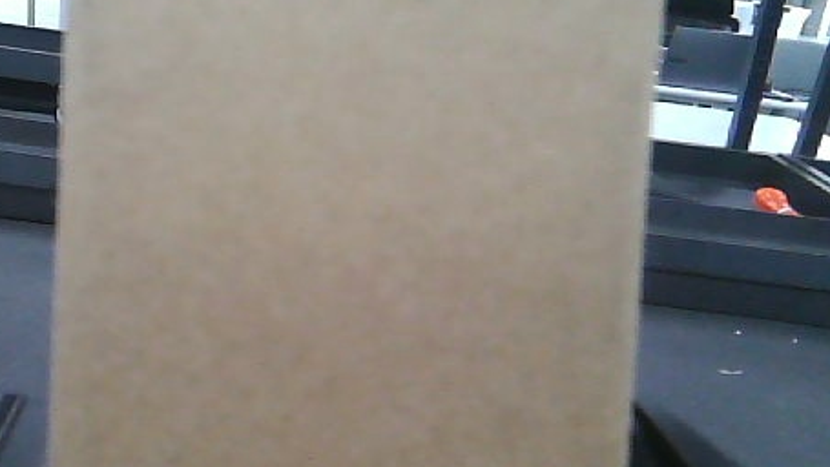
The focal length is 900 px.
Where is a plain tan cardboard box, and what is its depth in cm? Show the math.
Pixel: (358, 106)
Edge pixels: (60, 222), (639, 243)
Span in the image = √((639 − 60)² + (243 − 222)²) = 579 px
Actual span ≈ 5.6 cm
Depth = focal length × actual span / span in the image = 900 × 5.6 / 579 = 8.7 cm
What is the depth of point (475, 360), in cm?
8.7
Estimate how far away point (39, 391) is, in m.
0.671
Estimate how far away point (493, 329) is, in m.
0.087
